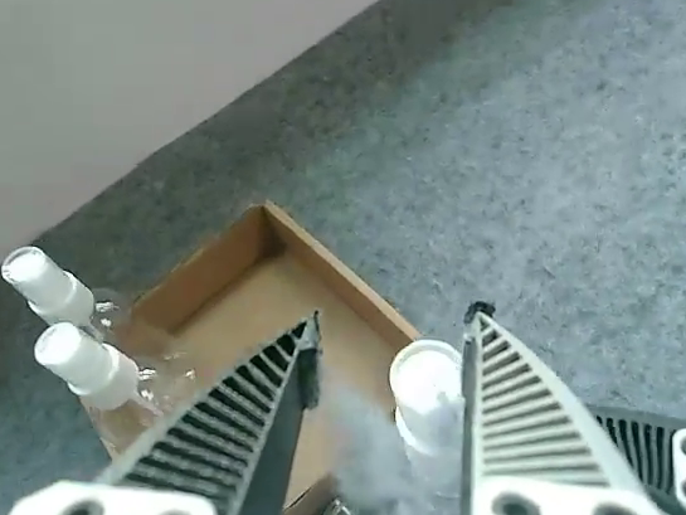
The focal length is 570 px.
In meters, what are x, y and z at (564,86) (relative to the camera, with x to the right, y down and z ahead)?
(0.159, -0.123, 0.411)

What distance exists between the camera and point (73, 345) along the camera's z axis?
0.682 feet

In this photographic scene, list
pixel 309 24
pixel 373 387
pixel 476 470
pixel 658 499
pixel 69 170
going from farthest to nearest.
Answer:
pixel 309 24
pixel 69 170
pixel 373 387
pixel 658 499
pixel 476 470

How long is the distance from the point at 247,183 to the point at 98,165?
4.83 inches

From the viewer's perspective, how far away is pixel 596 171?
0.365 m

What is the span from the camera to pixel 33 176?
1.377ft

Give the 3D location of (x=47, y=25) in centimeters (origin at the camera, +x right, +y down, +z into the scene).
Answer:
(-19.3, -15.1, 36.6)

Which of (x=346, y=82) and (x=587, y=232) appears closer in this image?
(x=587, y=232)

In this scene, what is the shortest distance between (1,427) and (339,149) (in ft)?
0.962

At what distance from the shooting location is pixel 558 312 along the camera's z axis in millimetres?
320

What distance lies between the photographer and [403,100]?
441 mm

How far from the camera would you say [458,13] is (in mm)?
485

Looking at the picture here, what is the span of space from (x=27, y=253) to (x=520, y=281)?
0.839ft

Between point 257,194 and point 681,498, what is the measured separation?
33.2cm

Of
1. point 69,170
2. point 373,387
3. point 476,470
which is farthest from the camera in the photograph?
point 69,170

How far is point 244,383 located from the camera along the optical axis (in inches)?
4.30

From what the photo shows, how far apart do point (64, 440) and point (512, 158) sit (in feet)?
1.107

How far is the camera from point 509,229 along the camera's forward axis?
35.6cm

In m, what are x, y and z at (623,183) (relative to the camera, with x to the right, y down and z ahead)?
(0.174, -0.046, 0.355)

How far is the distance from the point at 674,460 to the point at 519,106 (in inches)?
12.17

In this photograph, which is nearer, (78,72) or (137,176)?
(78,72)

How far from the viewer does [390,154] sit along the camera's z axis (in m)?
0.413
